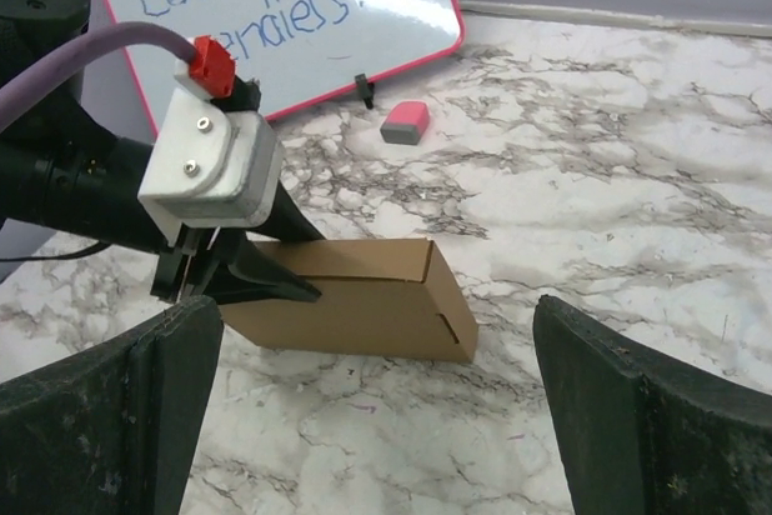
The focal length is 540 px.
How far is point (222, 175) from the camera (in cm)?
20.7
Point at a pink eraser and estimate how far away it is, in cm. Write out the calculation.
Pixel: (404, 128)
Edges: (384, 123), (429, 123)
Apparent span = 429 - 384 = 45 px
Real span ≈ 5.0 cm
Distance from the camera = focal length × real span / apparent span = 540 × 5.0 / 45 = 60.0 cm
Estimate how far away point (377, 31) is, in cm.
65.1
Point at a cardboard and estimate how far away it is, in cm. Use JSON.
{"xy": [389, 310], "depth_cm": 36.8}
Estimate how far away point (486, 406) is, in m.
0.398
